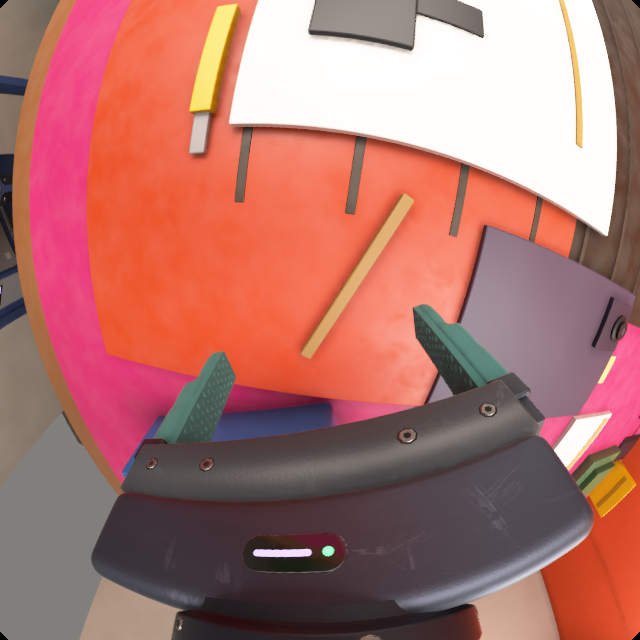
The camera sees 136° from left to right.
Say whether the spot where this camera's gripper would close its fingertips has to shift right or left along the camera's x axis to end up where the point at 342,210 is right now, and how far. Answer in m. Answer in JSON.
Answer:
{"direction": "right", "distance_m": 0.020}

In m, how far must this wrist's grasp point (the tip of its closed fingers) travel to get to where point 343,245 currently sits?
0.11

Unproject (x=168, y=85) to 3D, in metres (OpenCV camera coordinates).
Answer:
(-0.148, -0.230, 0.162)

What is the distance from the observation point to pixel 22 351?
107.0 cm

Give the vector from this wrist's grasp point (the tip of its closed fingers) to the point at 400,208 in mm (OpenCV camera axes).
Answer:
(68, -107, 52)

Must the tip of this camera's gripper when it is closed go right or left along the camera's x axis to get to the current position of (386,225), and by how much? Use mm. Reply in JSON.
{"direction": "right", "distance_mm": 56}

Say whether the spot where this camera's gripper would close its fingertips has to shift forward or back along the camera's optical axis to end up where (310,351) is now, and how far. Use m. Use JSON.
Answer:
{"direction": "forward", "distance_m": 0.111}

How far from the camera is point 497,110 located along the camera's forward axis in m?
0.15

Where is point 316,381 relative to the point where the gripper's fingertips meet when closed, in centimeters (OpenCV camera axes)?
(-0.3, 5.3, 13.9)

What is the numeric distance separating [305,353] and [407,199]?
0.563 ft

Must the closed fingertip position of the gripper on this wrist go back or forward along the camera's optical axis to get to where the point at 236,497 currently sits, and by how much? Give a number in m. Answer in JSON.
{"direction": "back", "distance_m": 0.104}

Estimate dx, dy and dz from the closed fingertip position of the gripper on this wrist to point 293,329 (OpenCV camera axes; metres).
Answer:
(-0.026, -0.005, 0.113)

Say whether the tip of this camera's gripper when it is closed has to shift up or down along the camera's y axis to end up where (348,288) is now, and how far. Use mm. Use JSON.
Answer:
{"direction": "up", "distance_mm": 42}

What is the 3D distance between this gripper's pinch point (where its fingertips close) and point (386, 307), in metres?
0.12

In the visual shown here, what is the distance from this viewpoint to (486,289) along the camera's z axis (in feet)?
0.76

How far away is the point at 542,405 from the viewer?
0.973 feet

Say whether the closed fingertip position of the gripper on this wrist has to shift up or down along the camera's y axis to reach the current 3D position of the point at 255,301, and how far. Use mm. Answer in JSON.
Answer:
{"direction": "up", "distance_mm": 32}

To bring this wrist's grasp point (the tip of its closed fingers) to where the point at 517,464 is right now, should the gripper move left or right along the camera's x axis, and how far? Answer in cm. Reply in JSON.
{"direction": "right", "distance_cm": 3.9}
